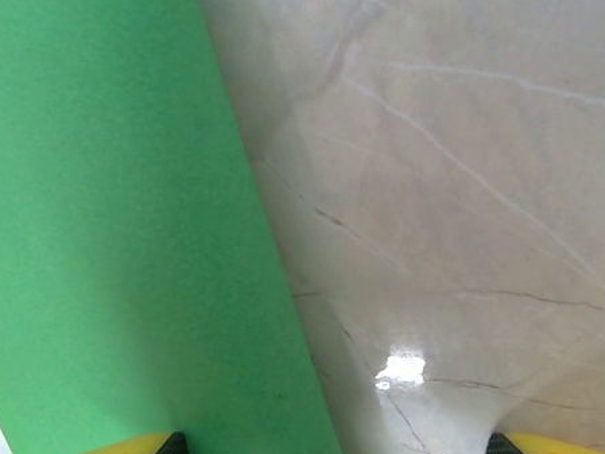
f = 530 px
<question>What is the depth value of the point at (57, 342) in centimeters?</question>
<answer>10.3 centimeters.</answer>
<question>Estimate how far from the lens the point at (530, 314) is. I need it in centimeters.</question>
<answer>7.4 centimeters.</answer>
<question>What's the z-distance of the point at (542, 294) from the camera in centimeters?</question>
<answer>7.3 centimeters.</answer>
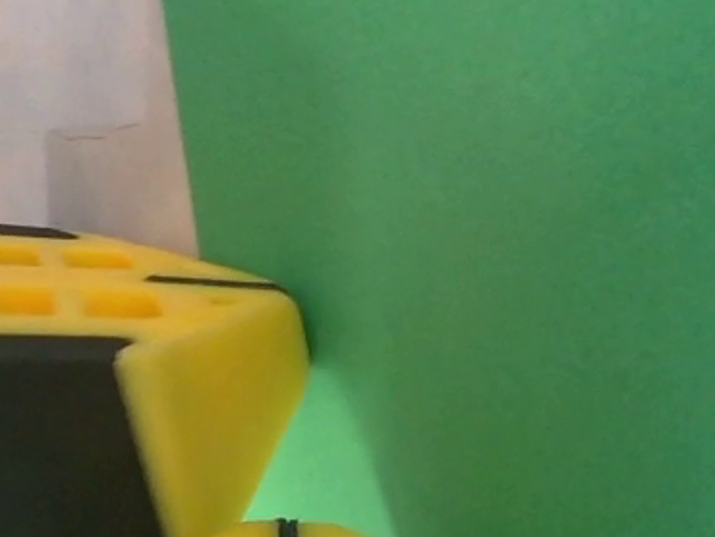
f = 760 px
<question>What is the depth value of the point at (315, 95) in centimeters?</question>
<answer>10.5 centimeters.</answer>
<question>Estimate how far from the lens the point at (317, 56) is. I need it in centimeters.</question>
<answer>10.4 centimeters.</answer>
<question>What's the z-distance of the point at (283, 126) from the camera in centimeters?</question>
<answer>10.9 centimeters.</answer>
